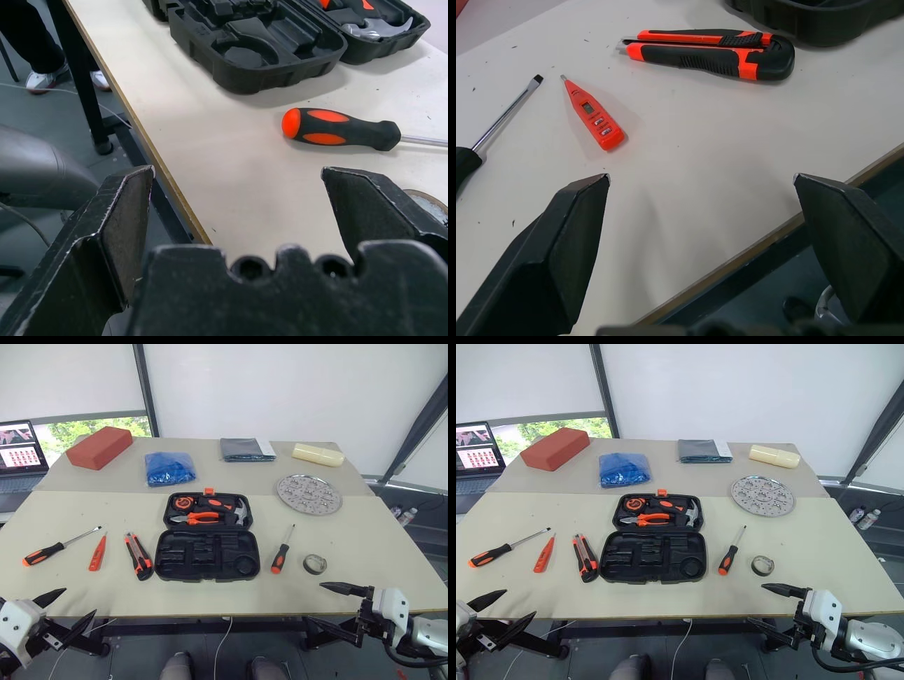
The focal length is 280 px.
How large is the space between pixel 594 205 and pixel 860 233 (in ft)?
0.238

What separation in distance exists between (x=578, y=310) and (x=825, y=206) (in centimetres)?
7.5

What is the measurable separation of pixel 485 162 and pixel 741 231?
191 millimetres

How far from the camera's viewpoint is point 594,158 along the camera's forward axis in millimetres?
177

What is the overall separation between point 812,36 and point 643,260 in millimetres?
174

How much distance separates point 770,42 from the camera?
6.99 inches

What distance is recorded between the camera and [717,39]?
0.192 m

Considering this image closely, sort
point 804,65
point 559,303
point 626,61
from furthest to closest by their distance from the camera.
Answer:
point 626,61
point 804,65
point 559,303

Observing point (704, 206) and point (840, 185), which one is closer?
point (840, 185)

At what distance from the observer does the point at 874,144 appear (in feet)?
0.452

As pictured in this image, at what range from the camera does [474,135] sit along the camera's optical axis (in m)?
0.224

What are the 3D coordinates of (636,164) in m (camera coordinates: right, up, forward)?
(-0.025, 0.002, 0.166)

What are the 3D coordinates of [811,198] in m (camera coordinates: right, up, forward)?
(0.044, -0.010, 0.091)

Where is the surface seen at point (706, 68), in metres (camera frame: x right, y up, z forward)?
(0.019, 0.070, 0.195)

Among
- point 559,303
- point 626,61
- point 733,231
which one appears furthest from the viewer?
point 626,61

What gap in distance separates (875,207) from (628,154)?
133 millimetres

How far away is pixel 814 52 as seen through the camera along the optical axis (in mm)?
181

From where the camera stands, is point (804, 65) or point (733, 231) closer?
point (733, 231)

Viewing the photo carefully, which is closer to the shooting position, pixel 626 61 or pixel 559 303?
pixel 559 303

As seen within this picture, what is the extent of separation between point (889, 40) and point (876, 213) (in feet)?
0.535

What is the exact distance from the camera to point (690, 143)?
6.51 inches

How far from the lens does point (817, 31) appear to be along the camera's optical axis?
17.6 centimetres

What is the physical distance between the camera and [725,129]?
0.537ft
